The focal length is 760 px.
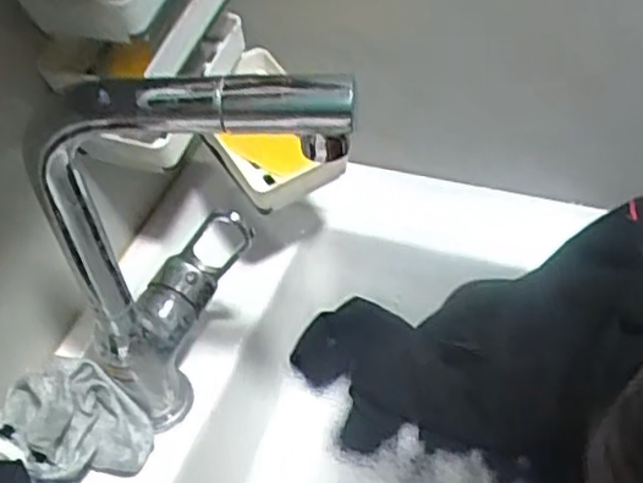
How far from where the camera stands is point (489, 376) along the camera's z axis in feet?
1.856

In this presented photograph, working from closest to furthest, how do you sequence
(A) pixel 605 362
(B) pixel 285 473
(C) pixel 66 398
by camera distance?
(C) pixel 66 398, (A) pixel 605 362, (B) pixel 285 473

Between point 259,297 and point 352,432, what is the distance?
0.438ft

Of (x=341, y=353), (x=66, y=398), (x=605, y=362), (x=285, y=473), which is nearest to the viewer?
(x=66, y=398)

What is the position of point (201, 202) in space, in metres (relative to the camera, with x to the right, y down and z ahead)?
(-0.098, -0.032, 0.623)

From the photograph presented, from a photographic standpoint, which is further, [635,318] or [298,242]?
[298,242]

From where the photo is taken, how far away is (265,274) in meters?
0.621

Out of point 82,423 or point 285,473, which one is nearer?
point 82,423

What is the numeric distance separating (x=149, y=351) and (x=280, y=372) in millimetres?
166

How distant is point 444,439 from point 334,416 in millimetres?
91

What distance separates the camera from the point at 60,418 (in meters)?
0.447

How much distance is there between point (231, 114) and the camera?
31.3 cm

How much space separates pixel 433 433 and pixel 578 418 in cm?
11.2

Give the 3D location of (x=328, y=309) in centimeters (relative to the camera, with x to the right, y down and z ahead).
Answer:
(0.6, 5.9, 65.0)

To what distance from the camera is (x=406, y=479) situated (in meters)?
0.572

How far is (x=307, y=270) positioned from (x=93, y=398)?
0.215 m

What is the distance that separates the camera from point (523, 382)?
549 millimetres

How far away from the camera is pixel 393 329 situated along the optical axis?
627mm

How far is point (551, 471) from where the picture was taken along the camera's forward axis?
538mm

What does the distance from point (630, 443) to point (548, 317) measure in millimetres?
246

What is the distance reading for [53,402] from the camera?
441 mm

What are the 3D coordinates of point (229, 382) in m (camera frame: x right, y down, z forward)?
(-0.069, 0.105, 0.568)

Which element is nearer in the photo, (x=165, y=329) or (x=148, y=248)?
(x=165, y=329)
